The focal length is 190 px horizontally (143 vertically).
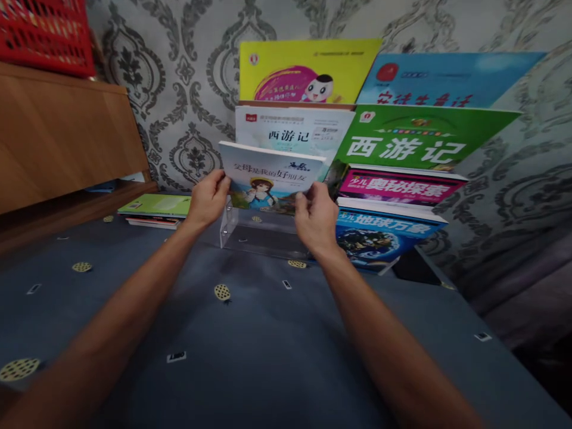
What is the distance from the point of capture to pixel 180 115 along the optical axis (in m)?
0.536

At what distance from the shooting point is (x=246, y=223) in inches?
21.31

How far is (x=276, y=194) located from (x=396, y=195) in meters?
0.190

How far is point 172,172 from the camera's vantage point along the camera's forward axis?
2.213 ft

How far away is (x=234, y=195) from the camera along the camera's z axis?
36.5 cm

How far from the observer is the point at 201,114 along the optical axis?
537 mm

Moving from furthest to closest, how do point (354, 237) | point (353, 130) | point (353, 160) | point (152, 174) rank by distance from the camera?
point (152, 174) > point (354, 237) > point (353, 160) > point (353, 130)

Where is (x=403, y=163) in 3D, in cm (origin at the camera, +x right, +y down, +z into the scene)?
(17.9, -10.7, 34.5)

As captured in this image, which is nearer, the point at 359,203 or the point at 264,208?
the point at 359,203

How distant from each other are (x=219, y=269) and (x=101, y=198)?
21.82 inches

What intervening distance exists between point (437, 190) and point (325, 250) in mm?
214

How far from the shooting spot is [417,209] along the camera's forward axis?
1.155 feet

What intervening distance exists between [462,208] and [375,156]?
610 mm

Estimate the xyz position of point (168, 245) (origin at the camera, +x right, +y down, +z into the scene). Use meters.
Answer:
(-0.166, 0.060, 0.239)

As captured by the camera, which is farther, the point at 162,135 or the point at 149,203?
the point at 162,135

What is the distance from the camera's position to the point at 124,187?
2.012 ft

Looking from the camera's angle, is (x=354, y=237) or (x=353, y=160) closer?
(x=353, y=160)

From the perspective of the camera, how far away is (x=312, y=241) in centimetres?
26.4

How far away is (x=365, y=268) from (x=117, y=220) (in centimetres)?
67.1

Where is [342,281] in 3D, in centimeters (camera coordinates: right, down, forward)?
(6.7, 11.1, 25.6)

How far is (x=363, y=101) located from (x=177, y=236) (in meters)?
0.380

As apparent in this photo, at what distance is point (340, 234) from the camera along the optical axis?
375 millimetres

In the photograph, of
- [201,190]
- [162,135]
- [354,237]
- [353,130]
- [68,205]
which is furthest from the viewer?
[162,135]
